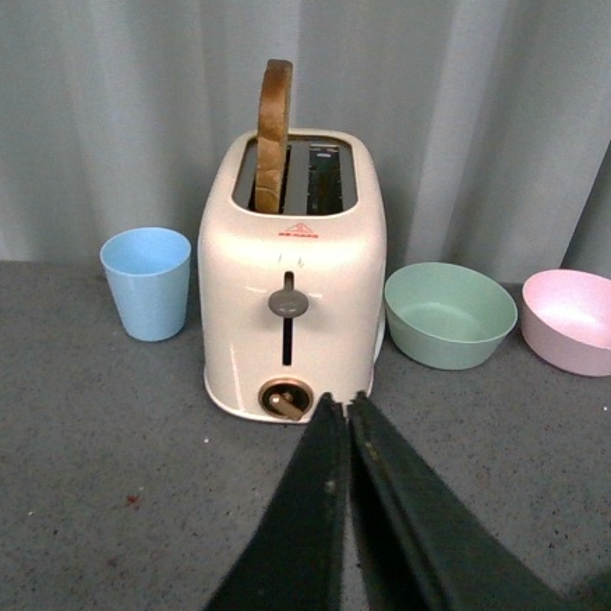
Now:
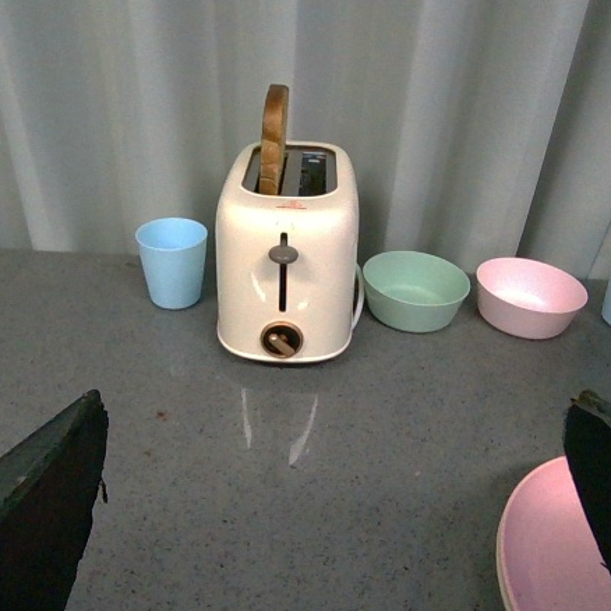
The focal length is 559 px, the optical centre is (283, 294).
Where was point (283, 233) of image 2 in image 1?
[289, 272]
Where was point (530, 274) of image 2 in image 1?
[588, 292]
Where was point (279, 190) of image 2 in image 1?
[281, 202]
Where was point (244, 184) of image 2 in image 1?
[236, 195]
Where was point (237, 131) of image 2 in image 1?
[228, 115]
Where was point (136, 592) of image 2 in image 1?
out of view
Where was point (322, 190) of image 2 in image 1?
[337, 201]
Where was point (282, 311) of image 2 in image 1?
[286, 366]
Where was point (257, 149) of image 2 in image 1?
[252, 143]
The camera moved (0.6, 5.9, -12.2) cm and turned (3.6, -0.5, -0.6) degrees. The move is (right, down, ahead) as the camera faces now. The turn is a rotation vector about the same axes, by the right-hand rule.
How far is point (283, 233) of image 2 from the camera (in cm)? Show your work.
Same point in image 1: (289, 272)
Lens distortion: small
Without the rotation = (289, 272) rotated by (-3.6, 0.5, 0.6) degrees = (294, 307)
Parallax in y = 307 − 233 = 74 px
Pixels from centre = 307 − 294 = 13 px
Depth = (focal length × move down − pixels from centre × move ahead) / parallax = (559 × 5.9 − 13 × (-12.2)) / 74 = (3298.1 − (-158.6)) / 74 = 3456.7 / 74 = 46.7 cm
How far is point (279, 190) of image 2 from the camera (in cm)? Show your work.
Same point in image 1: (281, 202)
Lens distortion: small
Without the rotation = (281, 202) rotated by (-3.6, 0.5, 0.6) degrees = (287, 238)
Parallax in y = 238 − 190 = 48 px
Pixels from centre = 238 − 294 = -56 px
Depth = (focal length × move down − pixels from centre × move ahead) / parallax = (559 × 5.9 − (-56) × (-12.2)) / 48 = (3298.1 − 683.2) / 48 = 2614.9 / 48 = 54.5 cm
